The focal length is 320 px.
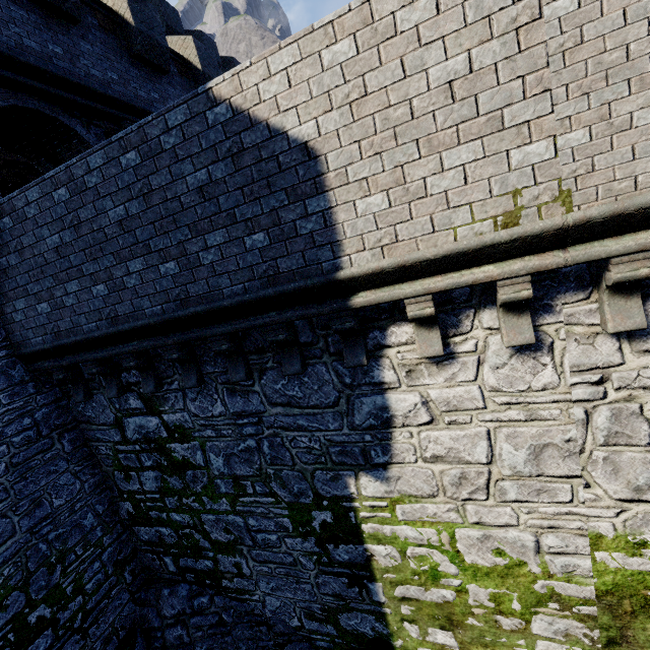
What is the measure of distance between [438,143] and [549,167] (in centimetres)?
104

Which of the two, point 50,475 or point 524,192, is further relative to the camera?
point 50,475

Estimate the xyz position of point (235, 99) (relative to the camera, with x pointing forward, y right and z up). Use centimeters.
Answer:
(373, -103, 259)

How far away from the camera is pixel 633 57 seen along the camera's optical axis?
8.66 ft

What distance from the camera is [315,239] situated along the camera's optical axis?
12.7 feet

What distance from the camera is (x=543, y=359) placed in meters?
3.92

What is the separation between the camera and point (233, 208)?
13.5ft

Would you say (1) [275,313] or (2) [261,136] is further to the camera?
(1) [275,313]

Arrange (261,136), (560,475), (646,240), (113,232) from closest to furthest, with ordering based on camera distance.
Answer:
1. (646,240)
2. (261,136)
3. (560,475)
4. (113,232)

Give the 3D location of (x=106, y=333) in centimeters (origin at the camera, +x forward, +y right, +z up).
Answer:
(537, -361, -14)

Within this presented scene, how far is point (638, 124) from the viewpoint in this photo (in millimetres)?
2738

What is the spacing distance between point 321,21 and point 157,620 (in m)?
11.5

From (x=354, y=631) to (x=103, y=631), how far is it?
5.46m

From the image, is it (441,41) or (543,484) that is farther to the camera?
(543,484)

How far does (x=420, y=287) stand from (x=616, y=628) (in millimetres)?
5650

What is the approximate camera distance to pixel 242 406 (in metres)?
5.62

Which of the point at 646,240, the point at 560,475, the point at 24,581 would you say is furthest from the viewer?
the point at 24,581

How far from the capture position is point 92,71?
8547 millimetres

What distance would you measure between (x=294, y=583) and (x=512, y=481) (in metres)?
4.81

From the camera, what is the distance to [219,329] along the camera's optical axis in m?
4.77

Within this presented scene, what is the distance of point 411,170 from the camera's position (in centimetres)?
336

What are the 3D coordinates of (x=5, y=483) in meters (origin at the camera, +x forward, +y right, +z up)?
(5.98, -5.88, -2.93)

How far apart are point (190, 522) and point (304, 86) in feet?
26.5
